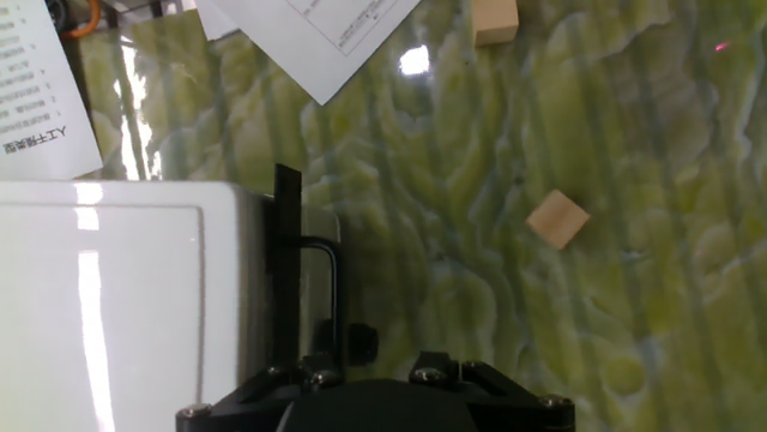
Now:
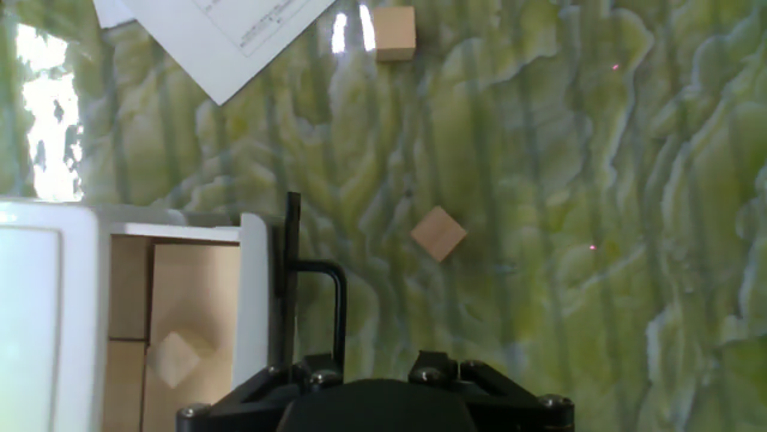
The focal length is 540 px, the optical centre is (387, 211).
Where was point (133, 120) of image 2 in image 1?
[242, 127]
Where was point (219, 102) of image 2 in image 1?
[322, 102]
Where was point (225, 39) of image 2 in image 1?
[324, 40]
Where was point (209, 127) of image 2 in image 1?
[313, 128]
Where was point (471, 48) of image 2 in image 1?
[576, 23]
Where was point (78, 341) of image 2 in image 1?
[221, 317]
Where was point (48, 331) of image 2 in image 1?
[192, 308]
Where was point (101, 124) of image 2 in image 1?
[211, 132]
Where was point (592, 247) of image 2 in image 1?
[731, 227]
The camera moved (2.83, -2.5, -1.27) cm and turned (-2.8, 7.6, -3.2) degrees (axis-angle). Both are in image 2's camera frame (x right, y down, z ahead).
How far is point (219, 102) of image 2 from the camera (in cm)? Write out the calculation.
Match in image 1: (322, 102)
Lens distortion: small
Without the rotation = (322, 102) rotated by (2.8, -7.6, 3.2) degrees = (254, 65)
Parallax in y = 65 - 102 = -37 px
Pixels from centre = 65 - 211 = -146 px
Depth = (focal length · move down - pixels from centre · move ahead) / parallax = (540 · (-2.5) - (-146) · (-1.27)) / (-37) = (-1350 - 185.42) / (-37) = -1535.42 / (-37) = 41.5 cm
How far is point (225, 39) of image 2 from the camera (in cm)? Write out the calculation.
Match in image 1: (324, 40)
Lens distortion: small
Without the rotation = (324, 40) rotated by (2.8, -7.6, 3.2) degrees = (259, 1)
Parallax in y = 1 - 39 = -38 px
Pixels from centre = 1 - 211 = -210 px
Depth = (focal length · move down - pixels from centre · move ahead) / parallax = (540 · (-2.5) - (-210) · (-1.27)) / (-38) = (-1350 - 266.7) / (-38) = -1616.7 / (-38) = 42.5 cm
